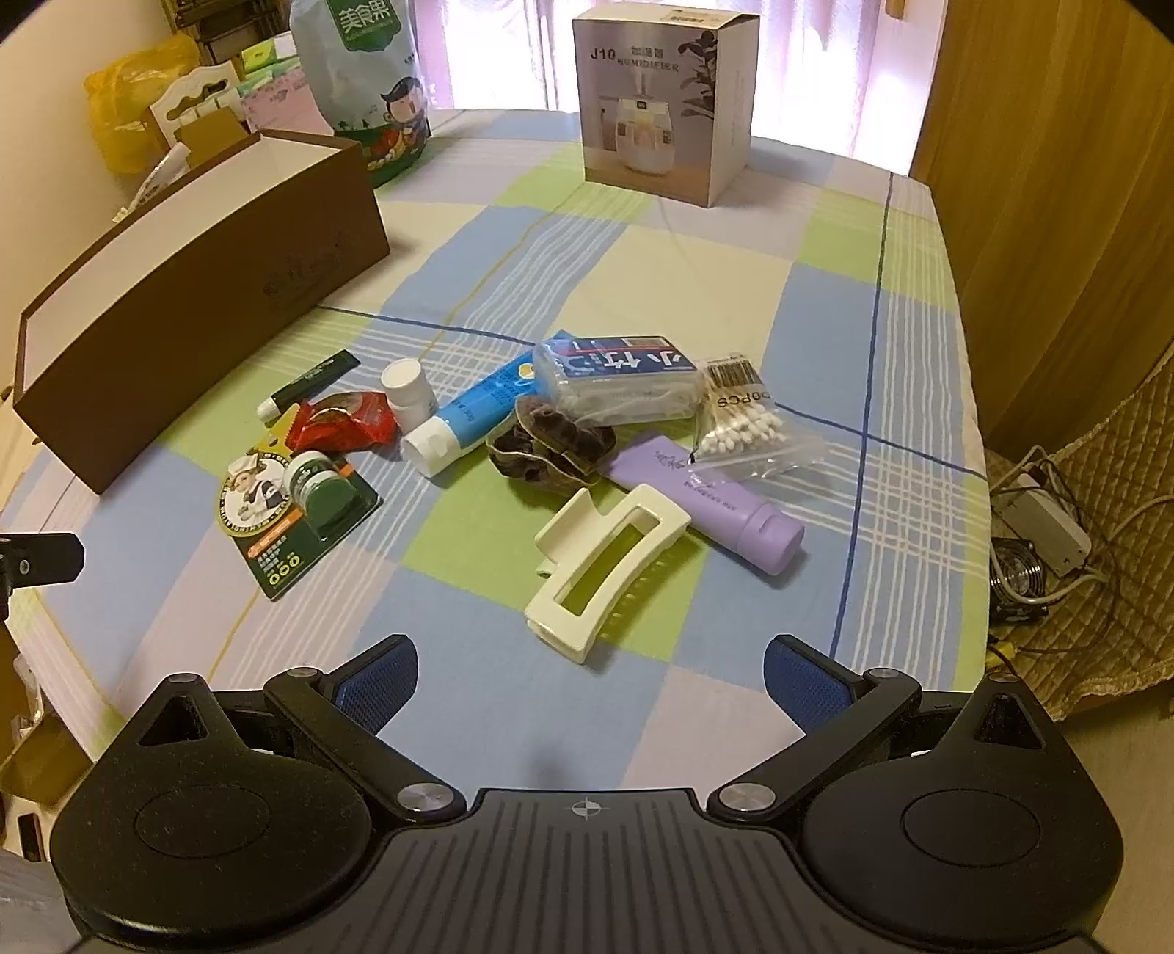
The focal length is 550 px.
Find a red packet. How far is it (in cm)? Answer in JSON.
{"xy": [338, 425], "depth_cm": 31.6}
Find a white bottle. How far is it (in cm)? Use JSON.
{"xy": [408, 388], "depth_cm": 29.6}
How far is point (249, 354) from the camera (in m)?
0.393
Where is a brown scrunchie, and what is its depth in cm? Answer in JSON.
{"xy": [551, 448], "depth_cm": 27.9}
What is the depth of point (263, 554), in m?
0.294
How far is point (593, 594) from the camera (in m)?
0.244
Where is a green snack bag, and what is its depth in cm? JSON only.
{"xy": [360, 80], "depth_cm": 41.9}
